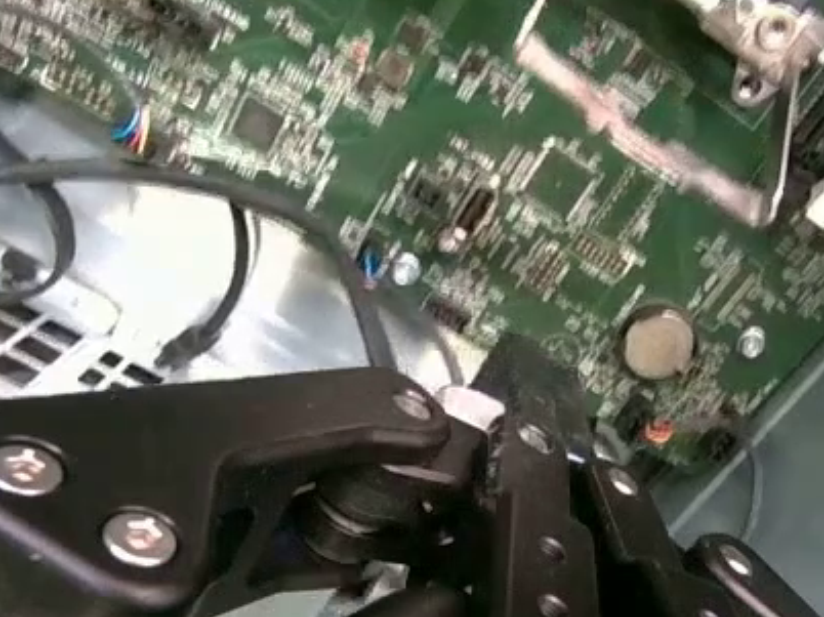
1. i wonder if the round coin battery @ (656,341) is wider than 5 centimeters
No.
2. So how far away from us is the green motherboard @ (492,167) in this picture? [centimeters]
21.6 centimeters from the camera.
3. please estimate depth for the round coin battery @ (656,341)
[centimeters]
23.1 centimeters.
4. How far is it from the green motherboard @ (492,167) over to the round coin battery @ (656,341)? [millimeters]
Somewhere around 67 millimeters.
